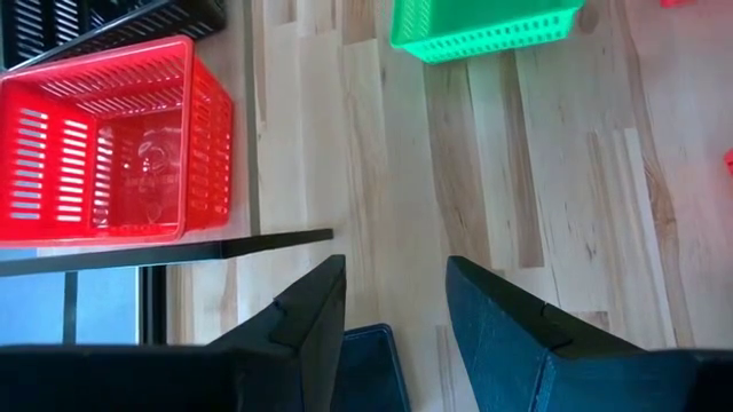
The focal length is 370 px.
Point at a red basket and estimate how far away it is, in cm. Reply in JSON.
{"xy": [116, 126], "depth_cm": 28.1}
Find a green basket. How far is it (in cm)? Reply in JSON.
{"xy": [428, 22], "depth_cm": 37.1}
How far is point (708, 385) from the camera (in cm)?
3.6
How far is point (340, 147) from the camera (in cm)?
39.2
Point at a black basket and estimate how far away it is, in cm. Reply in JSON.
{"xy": [118, 23], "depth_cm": 24.7}
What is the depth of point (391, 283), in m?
0.361
